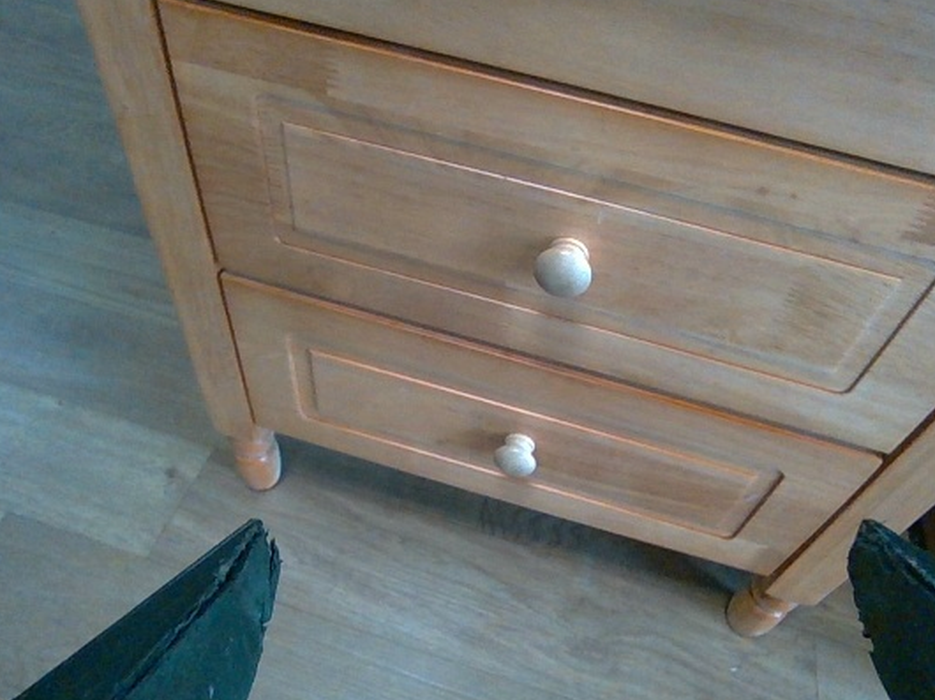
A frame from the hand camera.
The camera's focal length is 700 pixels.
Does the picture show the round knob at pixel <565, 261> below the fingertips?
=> no
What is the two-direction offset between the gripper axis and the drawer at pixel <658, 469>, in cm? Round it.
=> right: 9 centimetres, down: 18 centimetres
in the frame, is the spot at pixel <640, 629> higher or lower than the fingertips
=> lower
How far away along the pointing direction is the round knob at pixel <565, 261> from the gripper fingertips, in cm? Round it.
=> 21 centimetres
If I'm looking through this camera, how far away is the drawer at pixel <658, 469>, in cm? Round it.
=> 41 centimetres
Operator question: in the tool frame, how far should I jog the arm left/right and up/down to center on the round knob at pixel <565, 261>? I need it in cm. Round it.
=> right: 2 centimetres, down: 4 centimetres
